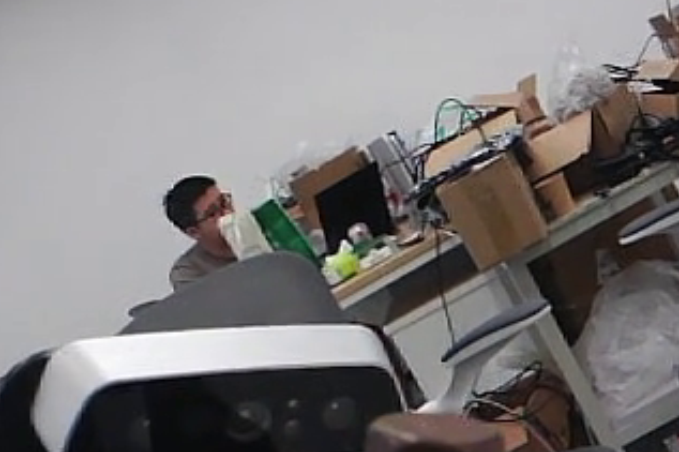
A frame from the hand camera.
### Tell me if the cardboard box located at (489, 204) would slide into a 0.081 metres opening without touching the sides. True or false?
False

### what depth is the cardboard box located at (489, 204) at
Its depth is about 243.0 centimetres.

